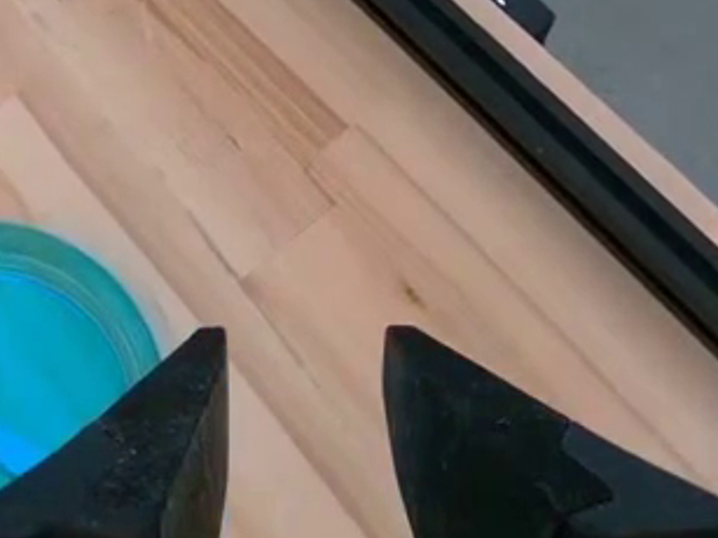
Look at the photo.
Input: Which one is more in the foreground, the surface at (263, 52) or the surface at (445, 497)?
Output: surface at (445, 497)
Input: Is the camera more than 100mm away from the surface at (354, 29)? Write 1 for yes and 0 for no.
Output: 1
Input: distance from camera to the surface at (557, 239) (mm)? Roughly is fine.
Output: 290
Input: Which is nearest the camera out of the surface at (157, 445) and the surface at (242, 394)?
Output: surface at (157, 445)
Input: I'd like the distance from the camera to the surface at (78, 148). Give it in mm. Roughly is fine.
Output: 291
